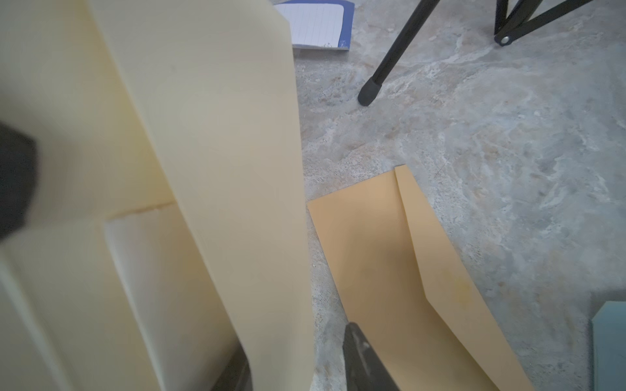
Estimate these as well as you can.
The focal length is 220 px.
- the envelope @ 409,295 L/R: right
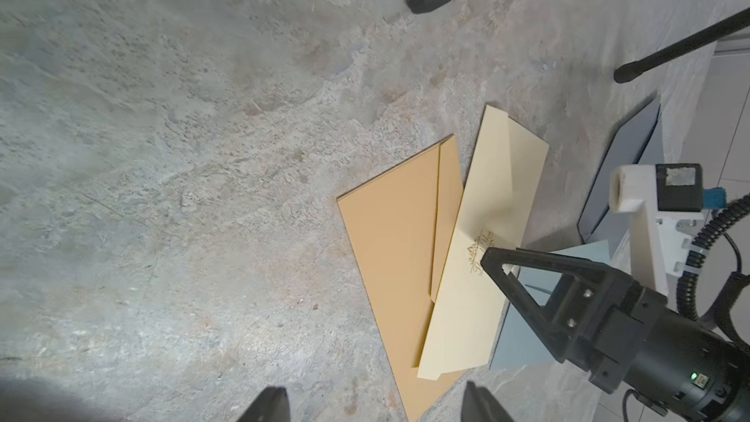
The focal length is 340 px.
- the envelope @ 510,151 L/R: right
